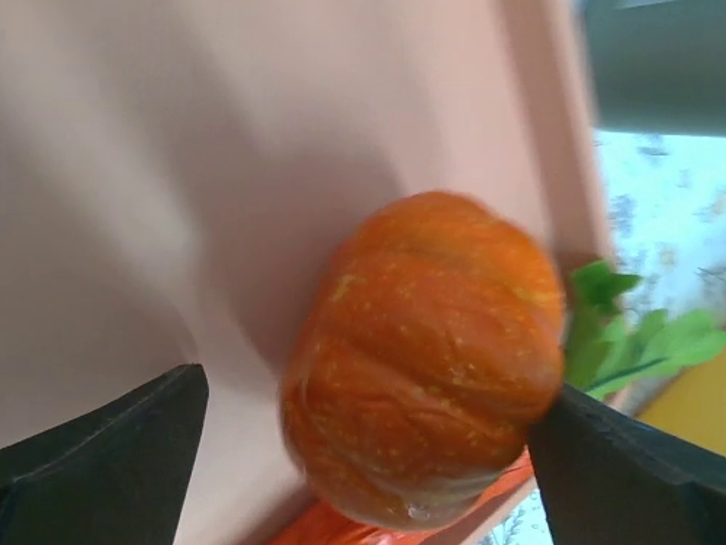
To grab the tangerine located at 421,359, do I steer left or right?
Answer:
right
